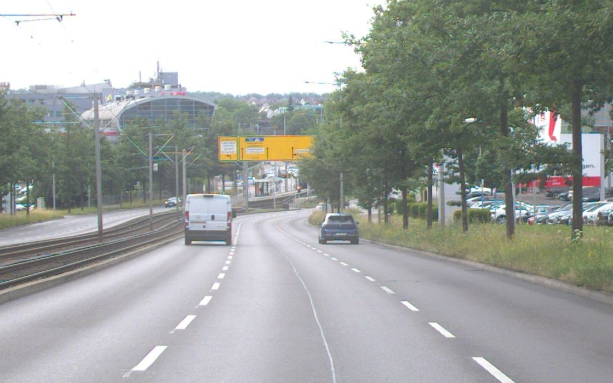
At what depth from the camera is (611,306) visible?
1130 inches

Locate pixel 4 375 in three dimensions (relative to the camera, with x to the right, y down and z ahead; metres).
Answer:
(-2.66, 1.61, 16.58)

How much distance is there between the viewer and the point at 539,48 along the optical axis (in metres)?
30.9

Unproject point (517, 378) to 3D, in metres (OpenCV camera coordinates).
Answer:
(1.90, 1.67, 16.79)

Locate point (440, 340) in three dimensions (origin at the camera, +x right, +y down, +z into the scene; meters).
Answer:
(1.54, 1.71, 21.61)

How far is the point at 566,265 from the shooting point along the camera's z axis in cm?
4010

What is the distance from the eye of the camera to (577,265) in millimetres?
37381

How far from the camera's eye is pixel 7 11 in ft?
139

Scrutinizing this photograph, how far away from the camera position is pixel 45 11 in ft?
139

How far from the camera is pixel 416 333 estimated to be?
2244cm

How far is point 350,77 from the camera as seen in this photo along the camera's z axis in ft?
260

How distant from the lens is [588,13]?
107 ft
